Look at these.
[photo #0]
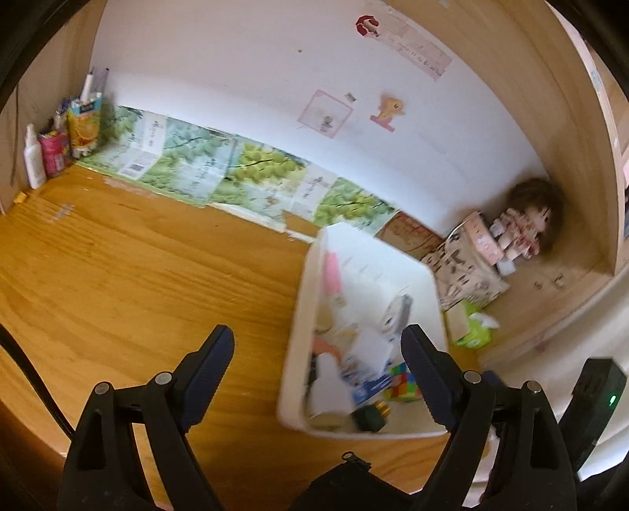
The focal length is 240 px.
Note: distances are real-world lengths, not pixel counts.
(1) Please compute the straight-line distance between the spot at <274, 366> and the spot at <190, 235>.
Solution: 0.236 metres
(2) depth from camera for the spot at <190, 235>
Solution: 0.346 metres
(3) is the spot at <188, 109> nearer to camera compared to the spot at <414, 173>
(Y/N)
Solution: Y
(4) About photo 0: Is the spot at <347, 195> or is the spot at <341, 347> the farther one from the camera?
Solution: The spot at <347, 195>
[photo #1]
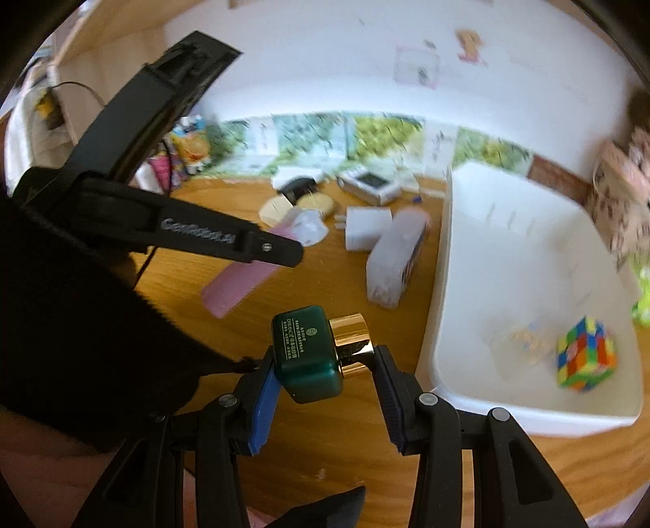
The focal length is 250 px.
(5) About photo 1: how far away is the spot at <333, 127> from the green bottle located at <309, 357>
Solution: 0.470 metres
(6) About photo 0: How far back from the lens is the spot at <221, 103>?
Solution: 0.339 metres
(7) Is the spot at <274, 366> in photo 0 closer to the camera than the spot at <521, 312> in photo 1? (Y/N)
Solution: N
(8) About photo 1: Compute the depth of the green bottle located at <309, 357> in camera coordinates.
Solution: 0.098 metres
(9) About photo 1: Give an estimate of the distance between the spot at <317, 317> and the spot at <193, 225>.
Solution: 0.066 metres
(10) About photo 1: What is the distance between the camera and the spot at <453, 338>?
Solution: 0.221 metres
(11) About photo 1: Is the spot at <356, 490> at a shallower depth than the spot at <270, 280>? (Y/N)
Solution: Y
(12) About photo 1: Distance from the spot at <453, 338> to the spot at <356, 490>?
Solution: 0.165 metres
